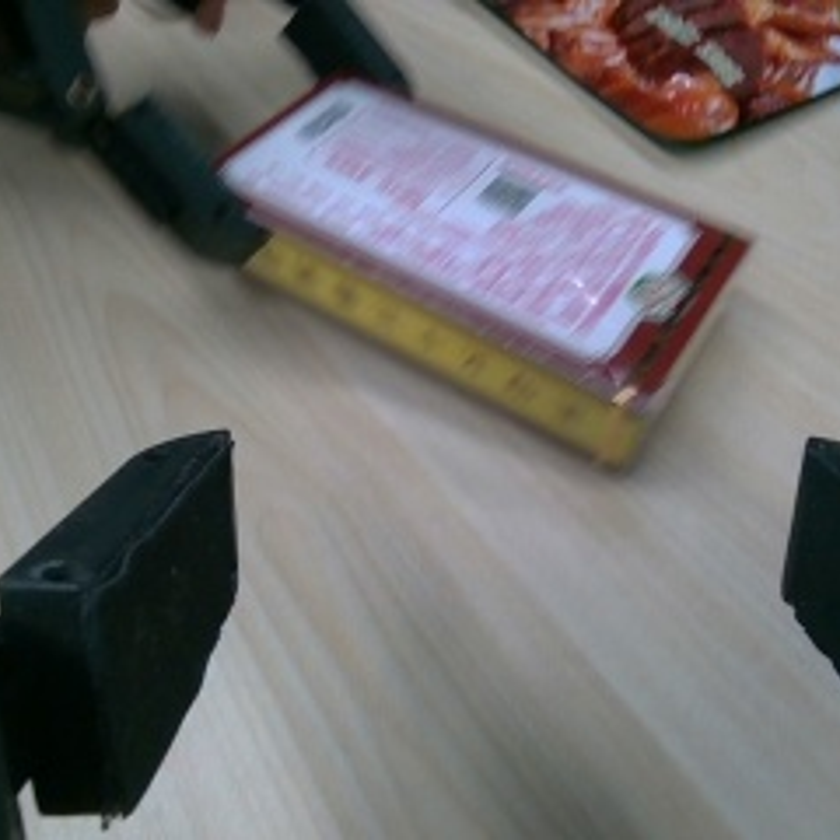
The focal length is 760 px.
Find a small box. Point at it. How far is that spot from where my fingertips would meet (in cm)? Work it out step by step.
Where the fingertips would meet: pixel (496, 464), depth ≈ 11.2 cm
Small box: pixel (537, 281), depth ≈ 16.3 cm
Ahead = object depth - fingertip depth = 16.3 - 11.2 = 5.1 cm
Right of the fingertips ≈ 1.3 cm
Down from the fingertips ≈ -3.6 cm
Total distance = sqrt(ahead^2 + right^2 + down^2) = sqrt(5.1^2 + 1.3^2 + (-3.6)^2) = 6.4 cm
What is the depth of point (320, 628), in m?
0.157
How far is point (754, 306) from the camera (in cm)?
19.0
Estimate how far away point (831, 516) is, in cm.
8.7
